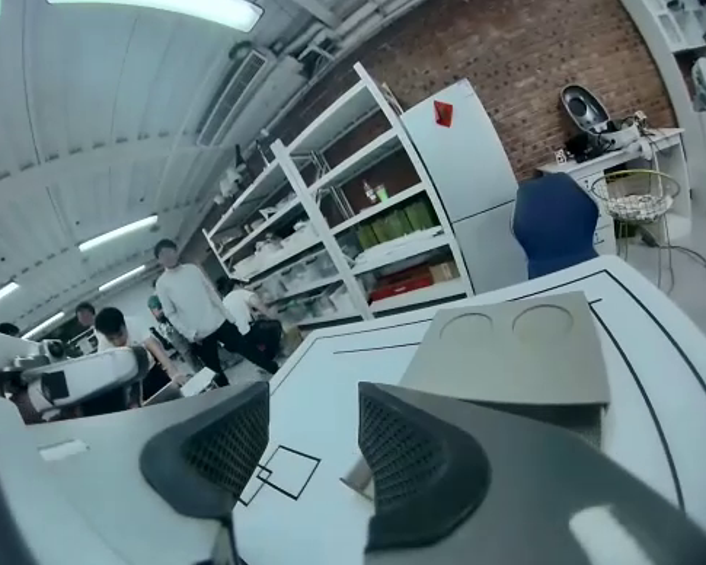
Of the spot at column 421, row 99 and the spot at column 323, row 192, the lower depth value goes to the spot at column 421, row 99.
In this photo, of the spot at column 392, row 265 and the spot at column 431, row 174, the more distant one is the spot at column 392, row 265.
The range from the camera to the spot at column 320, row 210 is 2.52m.
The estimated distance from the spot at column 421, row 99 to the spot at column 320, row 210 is 1.58m.
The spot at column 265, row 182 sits 2.13m from the camera.
